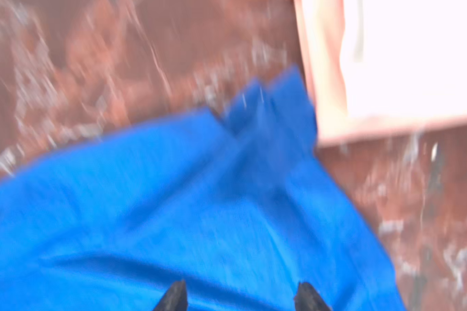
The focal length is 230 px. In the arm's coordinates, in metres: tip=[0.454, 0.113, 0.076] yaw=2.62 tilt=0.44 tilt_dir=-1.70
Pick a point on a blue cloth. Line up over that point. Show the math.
Blue cloth: at (199, 198)
Going straight down, the gripper lands at: (251, 235)
Error right in the picture ≈ -0.035 m
Error up in the picture ≈ 0.021 m
Picture right, in the arm's axes = (cos(yaw), sin(yaw)) = (cos(2.62), sin(2.62)) = (-0.867, 0.498)
Picture up, in the arm's axes = (-sin(yaw), cos(yaw)) = (-0.498, -0.867)
Move = error right × picture right + error up × picture up = -0.035 × (-0.867, 0.498) + 0.021 × (-0.498, -0.867) = (0.020, -0.036) m
Target = tip + move = (0.454, 0.113) + (0.020, -0.036) = (0.474, 0.077) m
Length of the move = √(0.020² + (-0.036)²) = 0.041 m
Lined up to begin with (within 0.02 m)? 0.041 ≥ 0.02, so no
